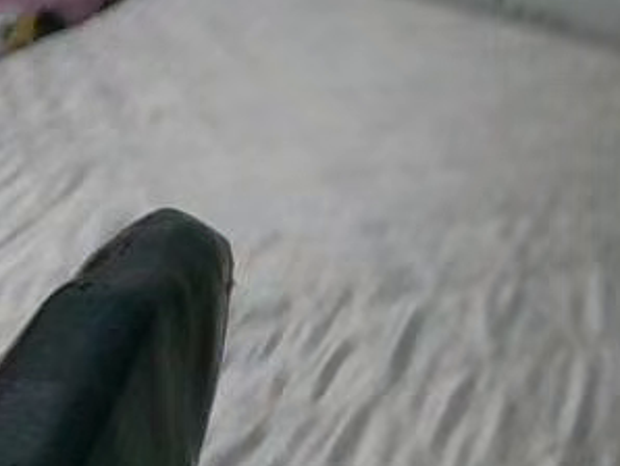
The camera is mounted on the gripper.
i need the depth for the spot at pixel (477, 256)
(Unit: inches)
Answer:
Approximately 30.5 in.
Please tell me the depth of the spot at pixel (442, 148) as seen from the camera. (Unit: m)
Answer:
I'd say 0.934 m.
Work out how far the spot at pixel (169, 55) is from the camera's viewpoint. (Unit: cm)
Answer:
Roughly 105.7 cm from the viewpoint.
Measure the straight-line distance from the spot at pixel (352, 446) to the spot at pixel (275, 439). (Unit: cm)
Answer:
Somewhere around 5.2 cm.
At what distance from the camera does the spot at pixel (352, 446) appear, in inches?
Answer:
I'd say 22.9 in.
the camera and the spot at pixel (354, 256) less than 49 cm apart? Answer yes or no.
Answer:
No.
